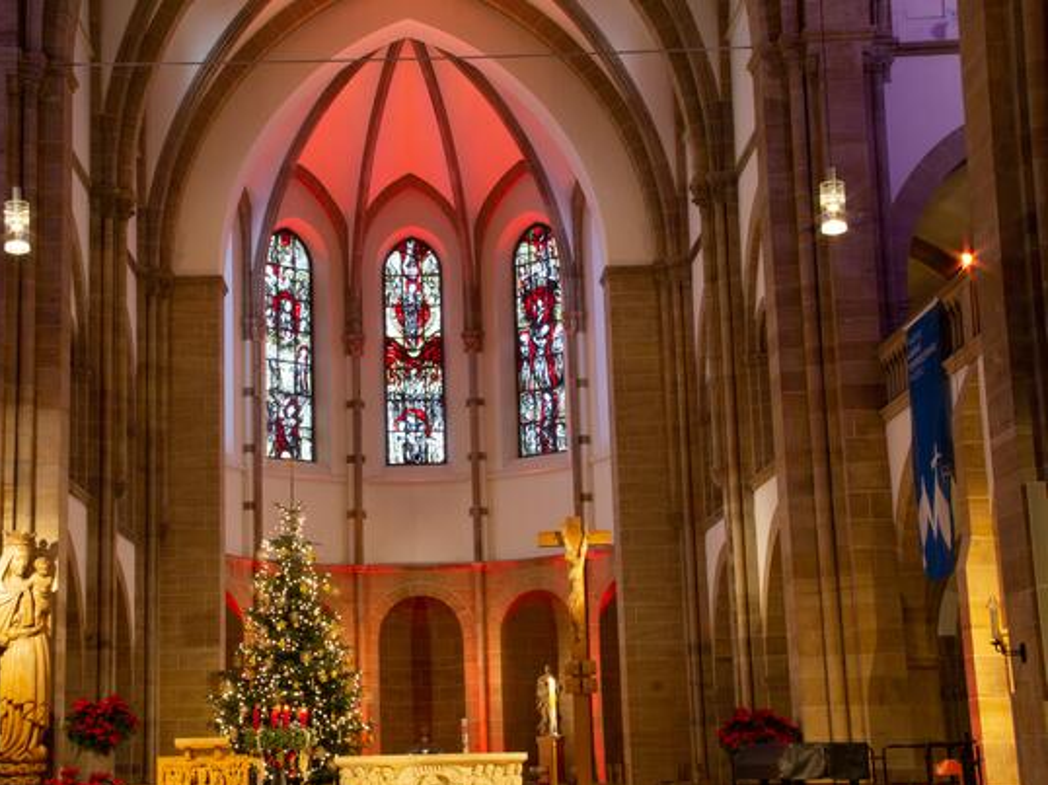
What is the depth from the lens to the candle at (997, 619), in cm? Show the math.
Edge pixels: (993, 596), (999, 642)
Actual span parallel to the image plane ≈ 38.2 cm
Apparent span = √((999 - 993)² + (642 - 596)²) = 46 px
Focal length ≈ 1830 px
Depth = focal length × actual span / apparent span = 1830 × 38.2 / 46 = 1519.7 cm
